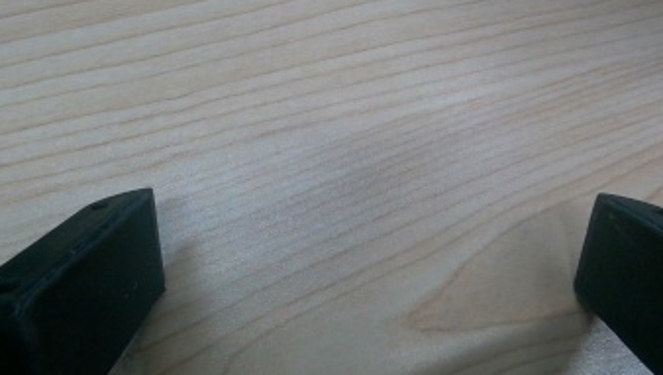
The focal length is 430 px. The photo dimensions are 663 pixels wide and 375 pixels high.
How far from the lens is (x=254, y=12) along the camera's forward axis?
0.135 meters

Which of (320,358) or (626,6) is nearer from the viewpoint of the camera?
(320,358)

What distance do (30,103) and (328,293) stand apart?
99 mm

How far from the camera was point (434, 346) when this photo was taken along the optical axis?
0.309ft

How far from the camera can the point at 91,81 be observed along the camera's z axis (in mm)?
123

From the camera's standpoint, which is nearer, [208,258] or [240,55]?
[208,258]

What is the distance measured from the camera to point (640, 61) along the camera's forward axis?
0.125 metres

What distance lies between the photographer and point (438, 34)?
13.1 centimetres

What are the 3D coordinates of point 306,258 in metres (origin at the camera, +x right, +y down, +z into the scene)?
(-0.006, 0.017, 0.102)

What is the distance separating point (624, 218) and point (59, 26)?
6.23 inches

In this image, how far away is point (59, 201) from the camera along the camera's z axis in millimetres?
107

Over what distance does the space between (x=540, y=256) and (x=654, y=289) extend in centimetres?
3.4

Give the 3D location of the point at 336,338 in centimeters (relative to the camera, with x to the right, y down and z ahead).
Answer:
(0.1, 3.4, 9.5)

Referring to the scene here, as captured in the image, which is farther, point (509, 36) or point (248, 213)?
point (509, 36)

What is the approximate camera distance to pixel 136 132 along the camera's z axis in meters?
0.116

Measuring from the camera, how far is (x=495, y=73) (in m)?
0.125

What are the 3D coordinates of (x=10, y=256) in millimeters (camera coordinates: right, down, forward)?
(-75, 16, 99)

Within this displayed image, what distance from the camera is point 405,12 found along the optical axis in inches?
5.28

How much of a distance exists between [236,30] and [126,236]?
0.082m

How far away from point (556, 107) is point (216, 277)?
0.103 meters
